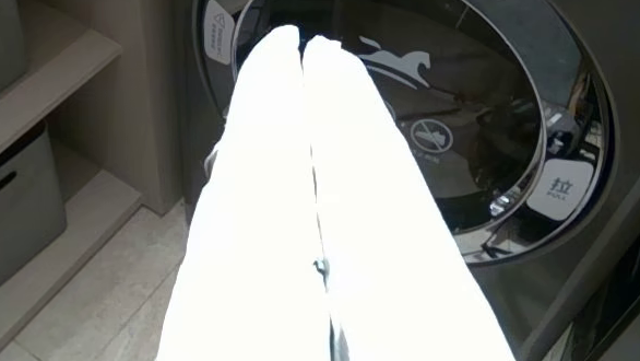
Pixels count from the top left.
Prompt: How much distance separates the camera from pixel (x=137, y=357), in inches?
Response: 49.7

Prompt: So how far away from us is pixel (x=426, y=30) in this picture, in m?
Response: 0.800

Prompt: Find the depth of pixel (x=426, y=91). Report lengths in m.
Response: 0.862

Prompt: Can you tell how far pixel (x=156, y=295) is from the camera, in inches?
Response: 52.3

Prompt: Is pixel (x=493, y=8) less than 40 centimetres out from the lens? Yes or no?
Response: no

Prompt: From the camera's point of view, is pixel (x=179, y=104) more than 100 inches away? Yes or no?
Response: no

